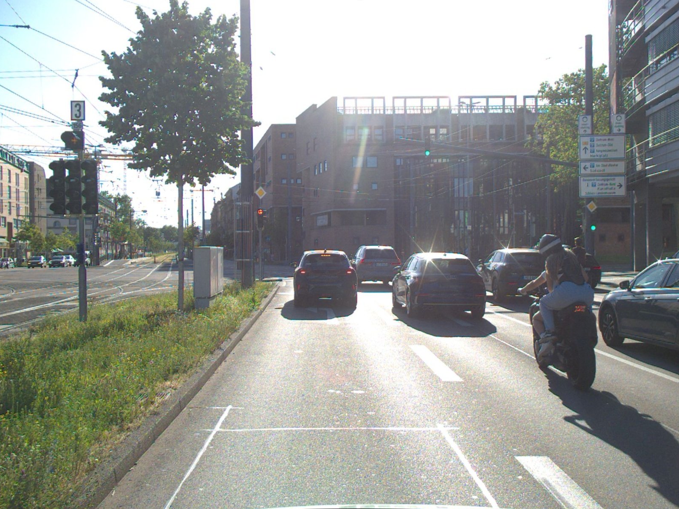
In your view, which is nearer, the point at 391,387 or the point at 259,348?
the point at 391,387

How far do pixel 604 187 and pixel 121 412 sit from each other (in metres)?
31.3

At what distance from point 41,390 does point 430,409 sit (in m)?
3.65

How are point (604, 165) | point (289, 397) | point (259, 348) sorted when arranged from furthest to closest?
point (604, 165)
point (259, 348)
point (289, 397)

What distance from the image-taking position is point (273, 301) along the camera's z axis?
767 inches

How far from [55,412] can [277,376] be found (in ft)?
10.1

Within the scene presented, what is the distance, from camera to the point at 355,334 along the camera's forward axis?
12188 millimetres

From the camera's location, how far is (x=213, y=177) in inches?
541

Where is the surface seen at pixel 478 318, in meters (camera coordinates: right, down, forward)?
(3.12, 1.38, 15.36)

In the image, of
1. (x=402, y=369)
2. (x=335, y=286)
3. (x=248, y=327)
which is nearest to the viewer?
(x=402, y=369)

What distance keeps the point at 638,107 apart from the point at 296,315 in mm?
25566

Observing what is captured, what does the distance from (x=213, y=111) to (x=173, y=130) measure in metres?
0.82

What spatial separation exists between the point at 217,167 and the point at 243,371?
540 cm

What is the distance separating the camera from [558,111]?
176 feet

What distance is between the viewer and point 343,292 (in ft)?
58.6

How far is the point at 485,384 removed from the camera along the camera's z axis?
7.87 metres

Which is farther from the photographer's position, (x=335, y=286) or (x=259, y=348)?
(x=335, y=286)

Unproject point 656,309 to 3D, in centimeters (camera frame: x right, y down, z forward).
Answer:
(459, 76, 981)

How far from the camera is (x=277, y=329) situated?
509 inches

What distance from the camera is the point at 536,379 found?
8270 mm

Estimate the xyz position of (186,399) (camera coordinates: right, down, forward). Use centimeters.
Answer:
(-145, 131, 654)

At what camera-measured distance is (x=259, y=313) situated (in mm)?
15044
